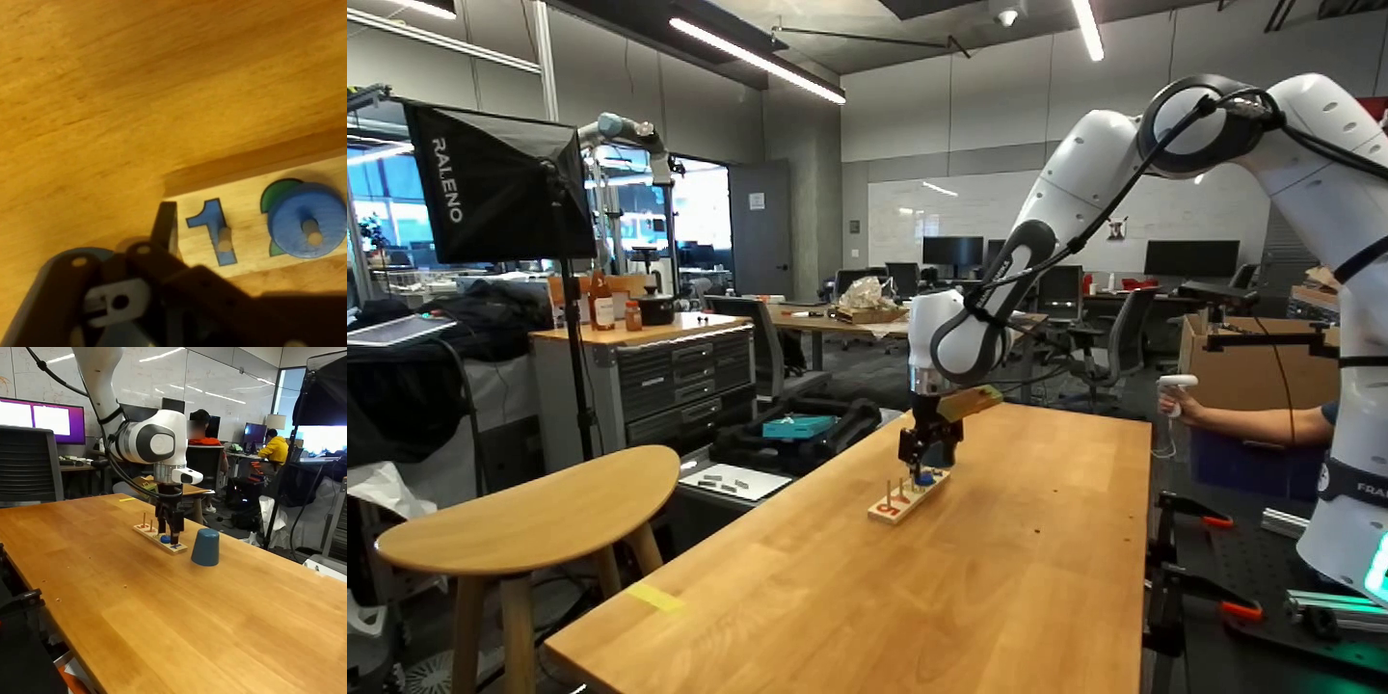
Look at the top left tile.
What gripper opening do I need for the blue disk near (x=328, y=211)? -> Just about 3.8 cm.
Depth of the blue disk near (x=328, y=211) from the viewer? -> That's 16.4 cm.
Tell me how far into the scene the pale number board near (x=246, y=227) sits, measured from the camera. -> The camera is 18.0 cm from the pale number board near (x=246, y=227).
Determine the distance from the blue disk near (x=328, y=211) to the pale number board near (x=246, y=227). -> About 4.1 cm.
